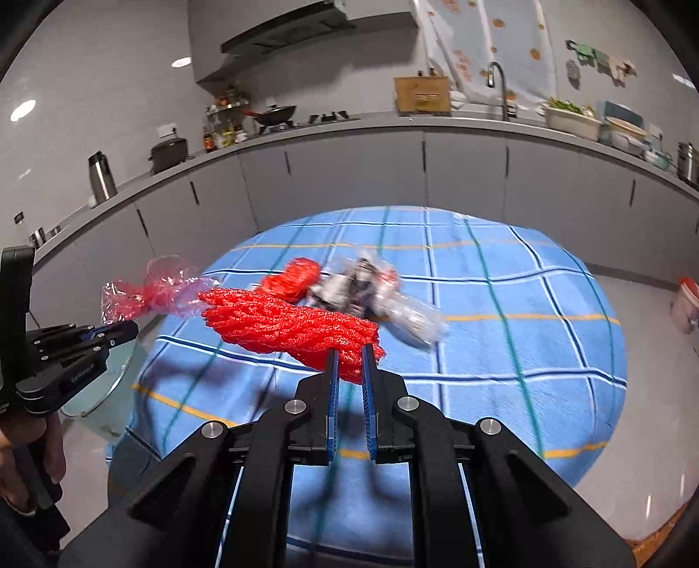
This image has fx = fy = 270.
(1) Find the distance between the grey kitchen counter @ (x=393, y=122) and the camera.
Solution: approx. 117.1 cm
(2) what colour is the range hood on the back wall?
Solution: The range hood is black.
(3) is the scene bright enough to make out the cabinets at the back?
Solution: yes, well lit
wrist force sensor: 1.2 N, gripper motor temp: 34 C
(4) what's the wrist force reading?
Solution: 1.2 N
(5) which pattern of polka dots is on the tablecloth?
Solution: no polka dots, it's striped/checked
